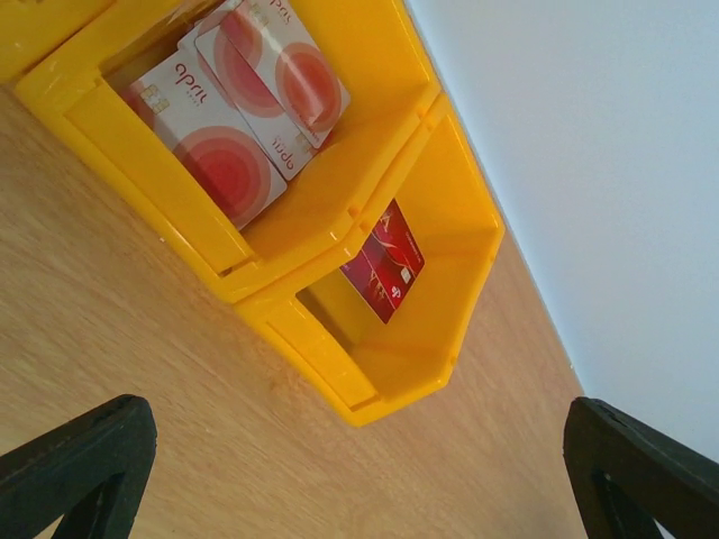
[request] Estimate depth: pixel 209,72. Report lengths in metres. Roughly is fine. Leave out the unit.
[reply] 0.22
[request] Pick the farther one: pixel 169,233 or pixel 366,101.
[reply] pixel 366,101
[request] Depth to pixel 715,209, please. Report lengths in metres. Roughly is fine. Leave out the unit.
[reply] 0.43
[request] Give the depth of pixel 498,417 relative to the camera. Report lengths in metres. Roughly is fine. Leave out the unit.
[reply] 0.49
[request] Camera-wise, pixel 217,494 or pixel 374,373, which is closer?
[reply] pixel 217,494
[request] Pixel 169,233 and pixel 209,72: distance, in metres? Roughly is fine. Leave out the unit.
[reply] 0.09
